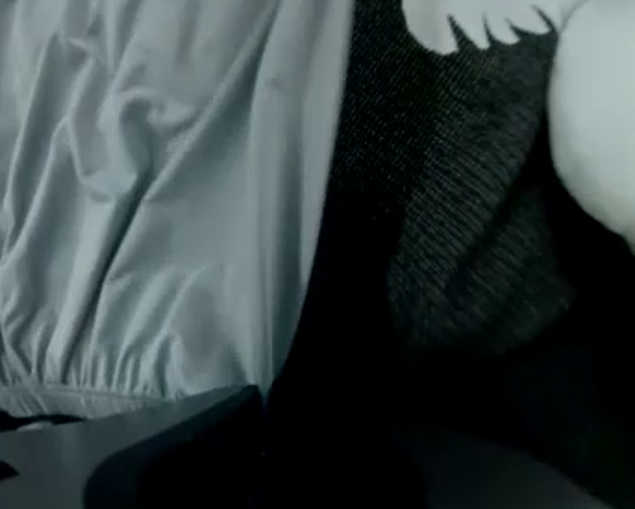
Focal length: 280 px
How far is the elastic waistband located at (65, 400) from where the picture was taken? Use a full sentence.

The elastic waistband located at (65, 400) sits 0.127 meters from the camera.

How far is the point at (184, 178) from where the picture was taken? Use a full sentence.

The point at (184, 178) sits 0.127 meters from the camera.

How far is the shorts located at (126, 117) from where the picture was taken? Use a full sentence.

The shorts located at (126, 117) sits 0.106 meters from the camera.

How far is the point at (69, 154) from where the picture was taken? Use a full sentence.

The point at (69, 154) sits 0.104 meters from the camera.

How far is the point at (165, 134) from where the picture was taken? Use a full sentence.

The point at (165, 134) sits 0.109 meters from the camera.

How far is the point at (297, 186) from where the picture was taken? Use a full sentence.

The point at (297, 186) sits 0.128 meters from the camera.

